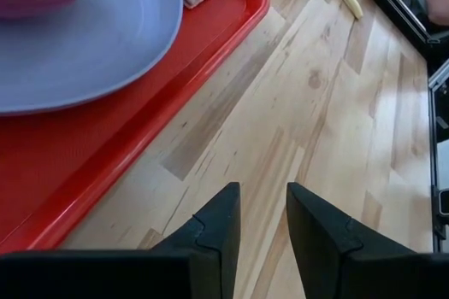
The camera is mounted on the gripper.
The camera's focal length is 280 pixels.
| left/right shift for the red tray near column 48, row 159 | 12.5 cm to the left |
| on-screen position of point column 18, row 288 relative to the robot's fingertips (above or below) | below |
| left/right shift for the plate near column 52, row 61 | 13.6 cm to the left |
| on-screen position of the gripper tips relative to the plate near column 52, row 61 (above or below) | below |
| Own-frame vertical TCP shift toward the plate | up |
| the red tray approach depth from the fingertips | 5.4 cm |
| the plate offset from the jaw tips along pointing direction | 9.4 cm |
